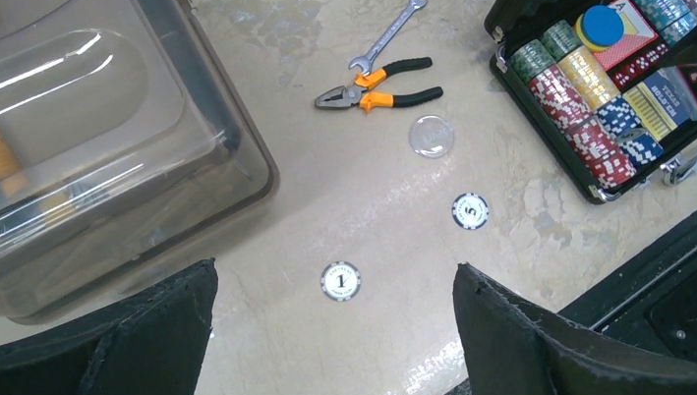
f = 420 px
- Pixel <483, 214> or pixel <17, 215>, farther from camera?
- pixel <483, 214>
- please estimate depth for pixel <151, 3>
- 25.6 centimetres
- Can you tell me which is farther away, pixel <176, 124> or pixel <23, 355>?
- pixel <176, 124>
